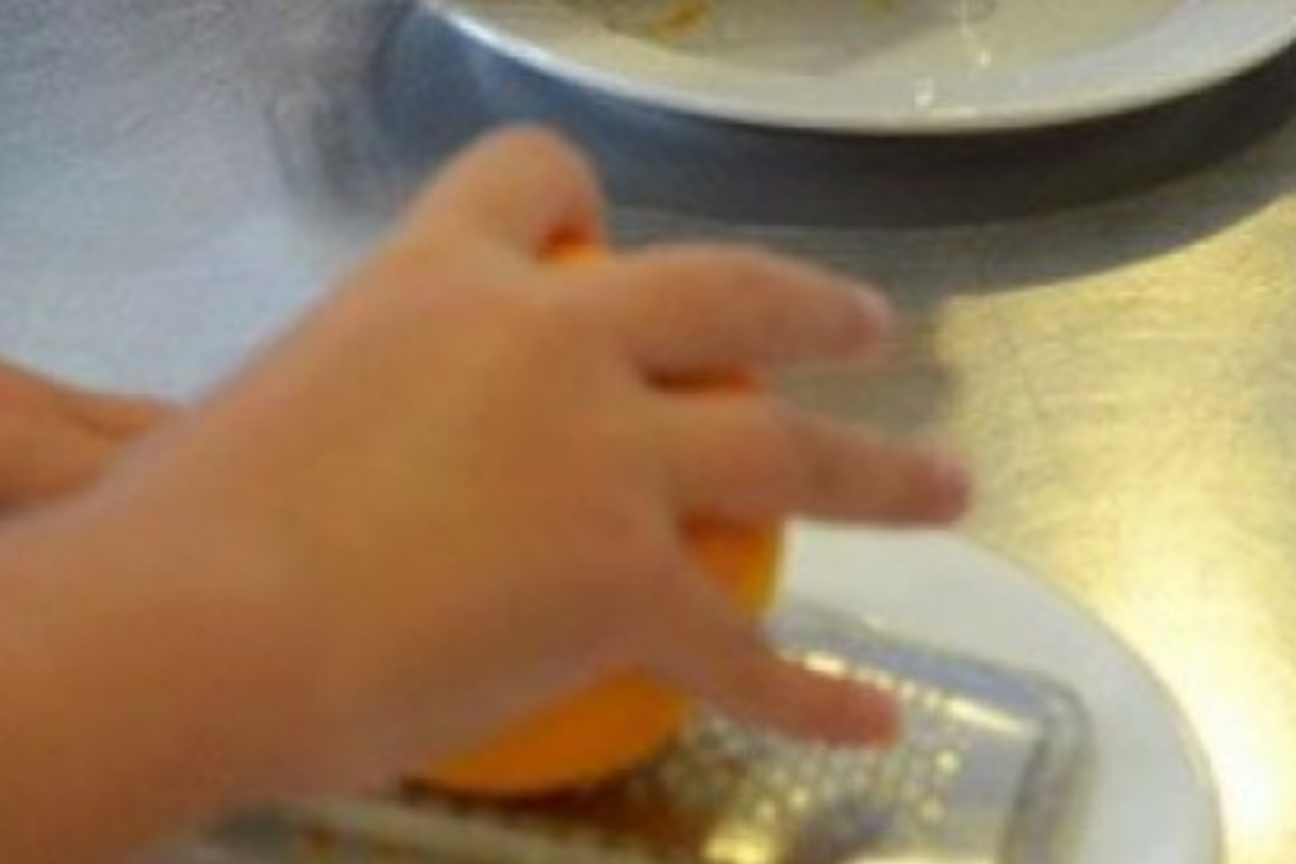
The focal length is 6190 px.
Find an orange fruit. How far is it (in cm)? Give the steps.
Location: (617, 697)
Endpoints: (532, 795), (744, 382)
Size in pixels = √((744 - 532)² + (795 - 382)²) = 464 px
Actual size ≈ 7.1 cm
Depth = focal length · actual size / size in pixels = 6190 · 7.1 / 464 = 94.7 cm
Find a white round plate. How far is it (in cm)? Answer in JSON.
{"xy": [919, 7], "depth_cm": 123.0}
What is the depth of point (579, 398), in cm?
89.8
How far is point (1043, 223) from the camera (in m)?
1.177
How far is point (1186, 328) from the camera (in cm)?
114.0
